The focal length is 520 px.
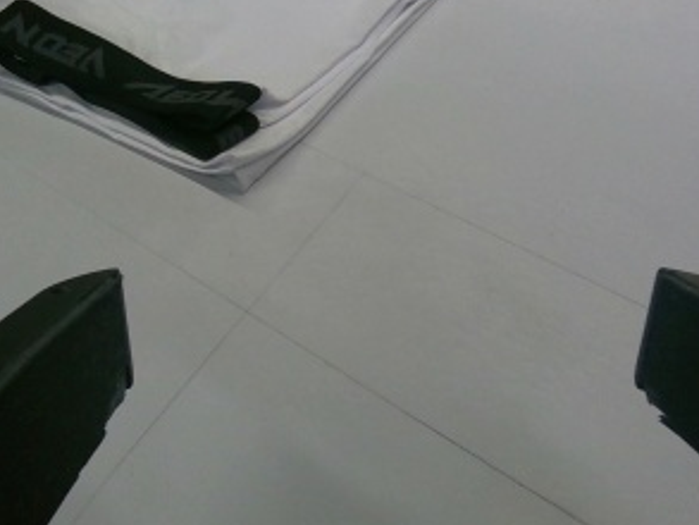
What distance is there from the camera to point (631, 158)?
0.265 meters

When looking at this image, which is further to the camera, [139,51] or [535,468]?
[139,51]

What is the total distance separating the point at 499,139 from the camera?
0.889 ft

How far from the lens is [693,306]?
0.080 meters

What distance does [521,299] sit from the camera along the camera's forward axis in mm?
221

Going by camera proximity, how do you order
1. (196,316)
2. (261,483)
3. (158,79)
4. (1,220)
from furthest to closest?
(158,79) → (1,220) → (196,316) → (261,483)

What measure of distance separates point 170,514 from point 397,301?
0.380 feet

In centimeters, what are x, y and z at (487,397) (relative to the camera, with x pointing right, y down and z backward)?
(5.2, 5.1, -19.9)

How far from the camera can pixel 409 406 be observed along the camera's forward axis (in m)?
0.197

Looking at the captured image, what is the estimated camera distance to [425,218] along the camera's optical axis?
0.243m

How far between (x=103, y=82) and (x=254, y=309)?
150 mm

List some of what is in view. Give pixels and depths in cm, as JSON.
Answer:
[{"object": "waistband", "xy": [115, 70], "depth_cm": 26.6}]

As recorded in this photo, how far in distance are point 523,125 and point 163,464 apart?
9.22 inches

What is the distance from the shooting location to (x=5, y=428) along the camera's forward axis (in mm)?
60

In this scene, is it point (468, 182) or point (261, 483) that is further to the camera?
point (468, 182)

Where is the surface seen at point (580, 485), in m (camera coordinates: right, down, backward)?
(0.080, 0.077, -0.182)

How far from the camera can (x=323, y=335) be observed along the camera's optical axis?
21.2 cm

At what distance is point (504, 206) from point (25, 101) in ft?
0.878
